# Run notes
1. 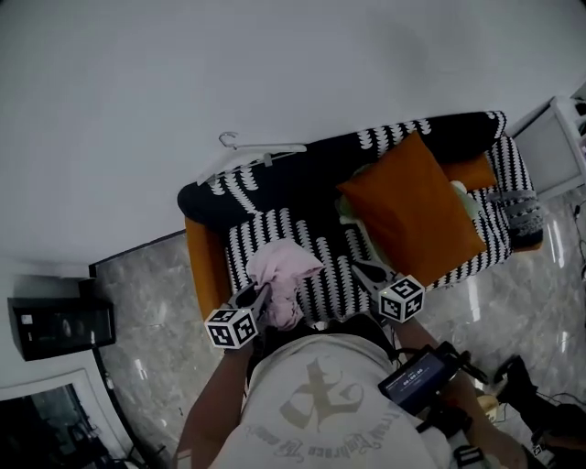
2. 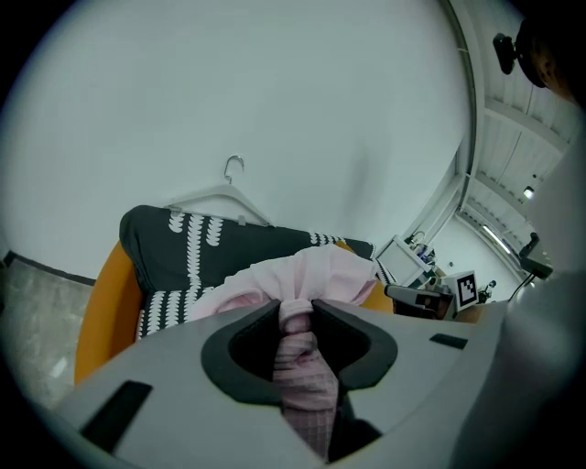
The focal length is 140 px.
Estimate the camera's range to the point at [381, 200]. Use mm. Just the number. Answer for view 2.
826
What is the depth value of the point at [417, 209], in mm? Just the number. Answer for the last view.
1239
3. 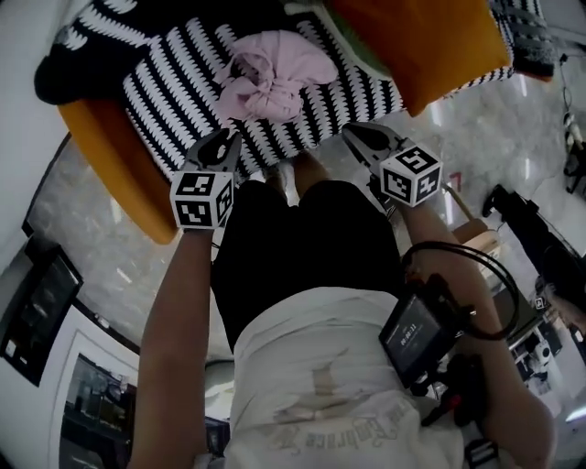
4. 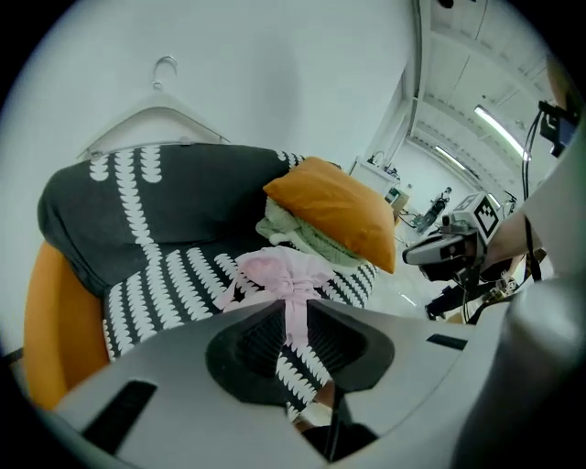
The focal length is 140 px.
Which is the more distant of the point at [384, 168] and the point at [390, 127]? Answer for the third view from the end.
point at [384, 168]
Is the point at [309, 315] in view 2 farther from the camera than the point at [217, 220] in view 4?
Nope.
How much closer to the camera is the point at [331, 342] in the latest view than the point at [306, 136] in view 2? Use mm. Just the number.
349
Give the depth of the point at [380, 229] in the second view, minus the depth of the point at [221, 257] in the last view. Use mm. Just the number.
682
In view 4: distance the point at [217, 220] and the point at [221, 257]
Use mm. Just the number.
127
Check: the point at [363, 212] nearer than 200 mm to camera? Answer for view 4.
Nope.
